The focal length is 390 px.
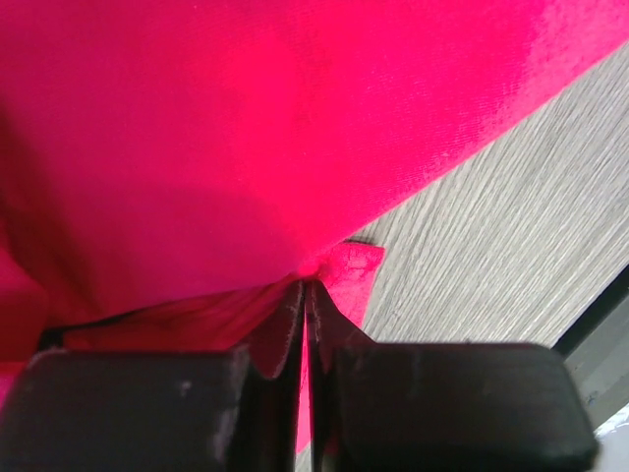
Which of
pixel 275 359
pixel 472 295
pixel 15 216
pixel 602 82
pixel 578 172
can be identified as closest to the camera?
pixel 275 359

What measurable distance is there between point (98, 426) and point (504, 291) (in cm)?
18.9

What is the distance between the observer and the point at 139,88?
9.0cm

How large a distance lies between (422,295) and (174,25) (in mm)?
138

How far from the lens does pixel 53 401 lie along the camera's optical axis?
3.1 centimetres

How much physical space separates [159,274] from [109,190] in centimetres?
3.0

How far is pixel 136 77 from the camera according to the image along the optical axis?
8.8 cm

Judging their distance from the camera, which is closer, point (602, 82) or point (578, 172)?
point (602, 82)

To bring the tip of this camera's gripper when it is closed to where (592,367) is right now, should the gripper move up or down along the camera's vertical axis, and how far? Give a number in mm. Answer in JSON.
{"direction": "down", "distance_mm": 66}

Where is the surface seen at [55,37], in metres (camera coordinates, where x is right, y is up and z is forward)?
(-0.056, 0.043, 0.082)

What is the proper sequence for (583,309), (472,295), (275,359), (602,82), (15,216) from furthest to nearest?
(583,309)
(472,295)
(602,82)
(15,216)
(275,359)

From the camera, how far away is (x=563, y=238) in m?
0.171

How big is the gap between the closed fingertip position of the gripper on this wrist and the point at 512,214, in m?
0.088

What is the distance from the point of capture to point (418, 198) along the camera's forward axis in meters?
0.139

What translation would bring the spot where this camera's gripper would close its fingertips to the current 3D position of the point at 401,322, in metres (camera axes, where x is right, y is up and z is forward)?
(0.043, -0.021, 0.030)

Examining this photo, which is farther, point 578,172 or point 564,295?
point 564,295

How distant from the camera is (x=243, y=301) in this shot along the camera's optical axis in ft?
0.460

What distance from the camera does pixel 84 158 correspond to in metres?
0.095

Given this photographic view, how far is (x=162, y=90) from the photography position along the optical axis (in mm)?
91

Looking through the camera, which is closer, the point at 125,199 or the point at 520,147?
the point at 125,199

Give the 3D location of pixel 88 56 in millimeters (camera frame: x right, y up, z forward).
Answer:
(-50, 40, 85)

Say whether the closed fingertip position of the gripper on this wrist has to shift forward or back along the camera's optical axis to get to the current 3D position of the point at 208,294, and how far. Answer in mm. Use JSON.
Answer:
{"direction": "back", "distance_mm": 20}

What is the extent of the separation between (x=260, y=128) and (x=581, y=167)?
12.8 centimetres

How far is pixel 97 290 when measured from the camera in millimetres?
118

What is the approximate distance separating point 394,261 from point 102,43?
11.8 cm

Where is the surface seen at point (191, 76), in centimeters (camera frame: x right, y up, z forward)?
(-2.9, 3.8, 9.0)

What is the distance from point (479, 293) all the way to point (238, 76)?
0.145 meters
